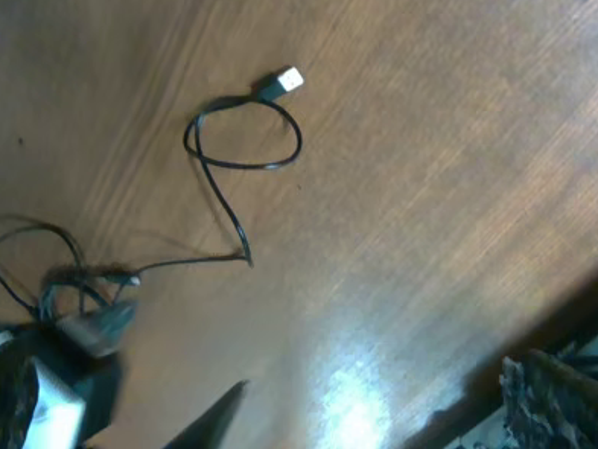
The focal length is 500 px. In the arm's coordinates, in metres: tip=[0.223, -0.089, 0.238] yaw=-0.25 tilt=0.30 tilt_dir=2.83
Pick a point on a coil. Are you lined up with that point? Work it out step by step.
Coil: at (85, 282)
Where the gripper would land: (396, 96)
Offset right in the picture ≈ -0.269 m
Offset up in the picture ≈ -0.197 m
Picture right, in the arm's axes = (cos(yaw), sin(yaw)) = (cos(-0.25), sin(-0.25)) = (0.969, -0.247)
Picture up, in the arm's axes = (-sin(yaw), cos(yaw)) = (0.247, 0.969)
Move = offset right × picture right + offset up × picture up = -0.269 × (0.969, -0.247) + (-0.197) × (0.247, 0.969) = (-0.309, -0.124) m
Target = tip + move = (0.223, -0.089) + (-0.309, -0.124) = (-0.086, -0.213) m
Length of the move = √((-0.309)² + (-0.124)²) = 0.333 m
Lined up (within 0.02 m)? 0.333 ≥ 0.02, so no
